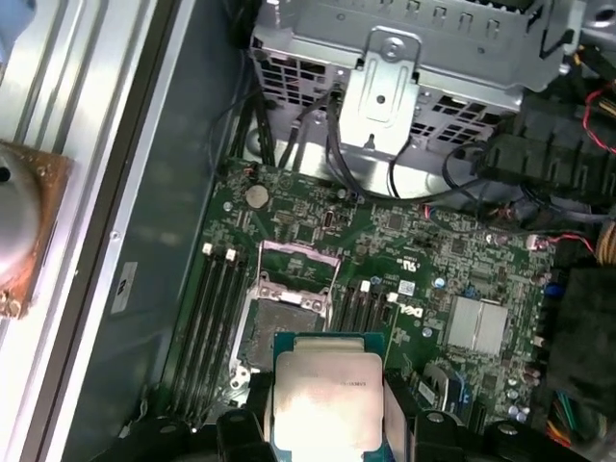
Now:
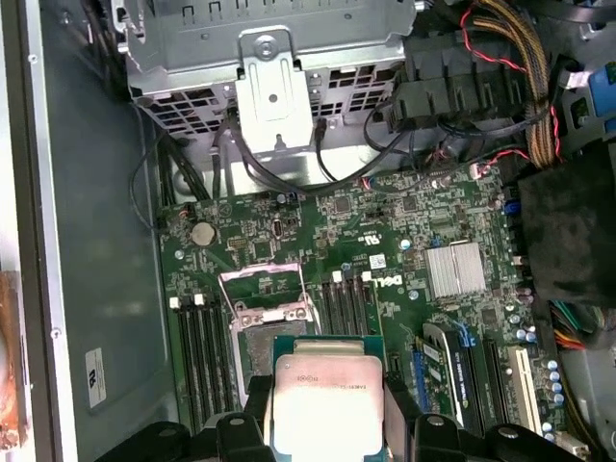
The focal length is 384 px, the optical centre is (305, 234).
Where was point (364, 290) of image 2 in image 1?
[384, 309]
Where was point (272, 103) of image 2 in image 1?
[378, 104]
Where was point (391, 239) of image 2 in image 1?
[427, 272]
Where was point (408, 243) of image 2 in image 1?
[442, 282]
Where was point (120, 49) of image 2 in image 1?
[270, 1]
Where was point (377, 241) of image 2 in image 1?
[414, 269]
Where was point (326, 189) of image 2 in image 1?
[388, 201]
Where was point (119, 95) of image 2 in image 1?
[238, 40]
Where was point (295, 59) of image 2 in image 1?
[416, 71]
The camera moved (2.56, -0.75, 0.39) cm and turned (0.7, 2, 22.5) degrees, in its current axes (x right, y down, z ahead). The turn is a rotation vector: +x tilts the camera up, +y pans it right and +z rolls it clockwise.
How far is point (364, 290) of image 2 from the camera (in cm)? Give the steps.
Same point in image 1: (384, 309)
Lens distortion: small
Without the rotation = (384, 309) rotated by (-0.7, -2, -22.5) degrees = (394, 280)
Disparity in x = 394 - 364 = 30 px
Pixels from centre = 394 - 305 = 89 px
Depth = (focal length × move right - pixels from centre × move ahead) / disparity = (384 × 2.56 - 89 × 0.39) / 30 = (983.04 - 34.71) / 30 = 948.33 / 30 = 31.6 cm
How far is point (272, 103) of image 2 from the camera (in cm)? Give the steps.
Same point in image 1: (378, 104)
Lens distortion: small
Without the rotation = (378, 104) rotated by (-0.7, -2, -22.5) degrees = (310, 94)
Disparity in x = 310 - 272 = 38 px
Pixels from centre = 310 - 305 = 5 px
Depth = (focal length × move right - pixels from centre × move ahead) / disparity = (384 × 2.56 - 5 × 0.39) / 38 = (983.04 - 1.95) / 38 = 981.09 / 38 = 25.8 cm
